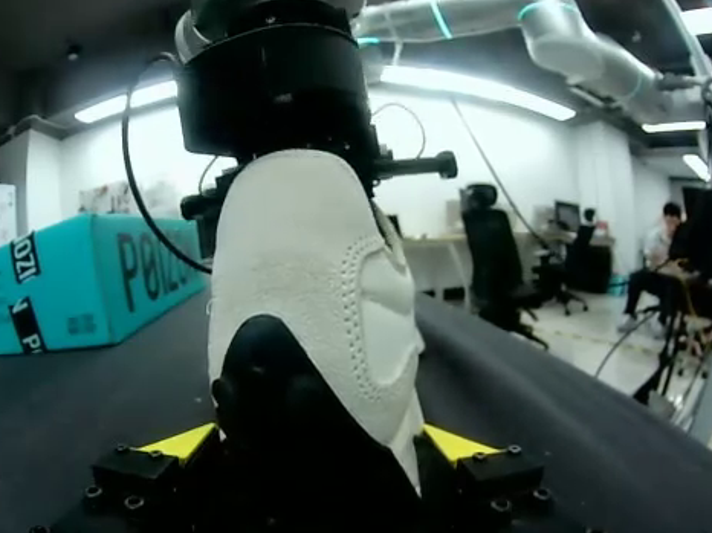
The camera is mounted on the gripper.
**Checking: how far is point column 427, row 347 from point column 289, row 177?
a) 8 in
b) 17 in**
a

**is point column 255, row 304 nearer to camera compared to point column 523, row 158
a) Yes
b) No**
a

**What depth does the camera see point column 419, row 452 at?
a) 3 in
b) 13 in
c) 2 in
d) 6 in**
a

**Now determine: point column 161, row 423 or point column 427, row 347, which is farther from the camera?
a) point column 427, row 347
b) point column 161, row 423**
a

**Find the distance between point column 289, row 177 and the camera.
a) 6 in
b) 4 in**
b

